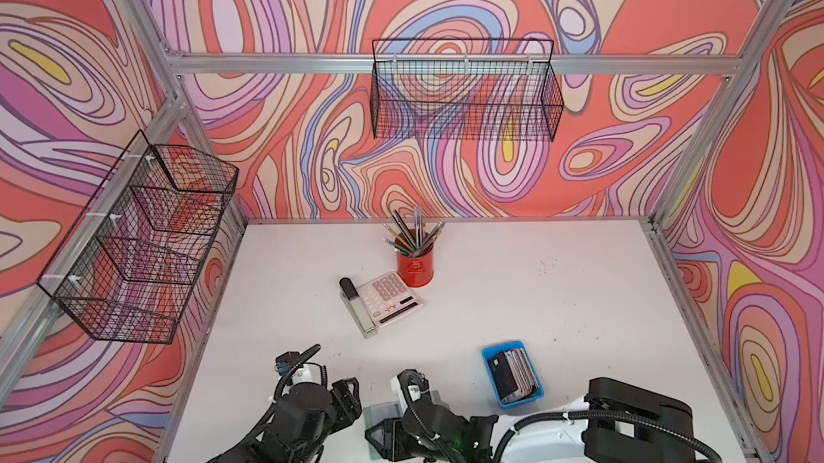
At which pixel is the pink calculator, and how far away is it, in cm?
(386, 299), 103.7 cm
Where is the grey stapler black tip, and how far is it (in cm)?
(348, 292), 102.1 cm
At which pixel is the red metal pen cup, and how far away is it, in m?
(417, 272), 1.046 m
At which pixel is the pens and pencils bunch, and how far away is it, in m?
(417, 244), 1.063 m
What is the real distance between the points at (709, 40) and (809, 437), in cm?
79.6
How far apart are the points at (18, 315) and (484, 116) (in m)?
0.928
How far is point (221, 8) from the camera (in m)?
0.855
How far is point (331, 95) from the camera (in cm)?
100.8
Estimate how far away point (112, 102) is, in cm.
78.3
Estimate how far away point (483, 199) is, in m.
1.240
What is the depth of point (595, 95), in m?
1.015
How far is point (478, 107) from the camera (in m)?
1.043
